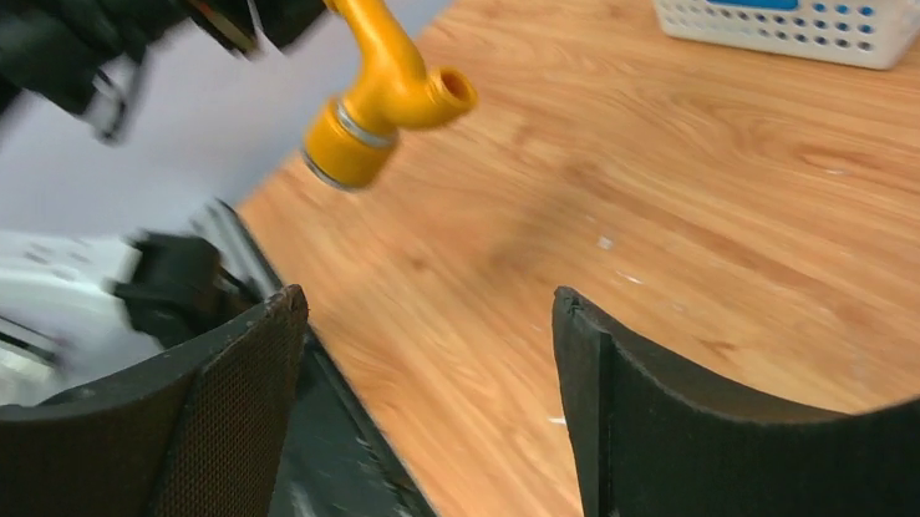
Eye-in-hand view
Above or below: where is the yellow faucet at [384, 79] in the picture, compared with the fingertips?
above
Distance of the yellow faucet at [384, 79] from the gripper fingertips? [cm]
9.8
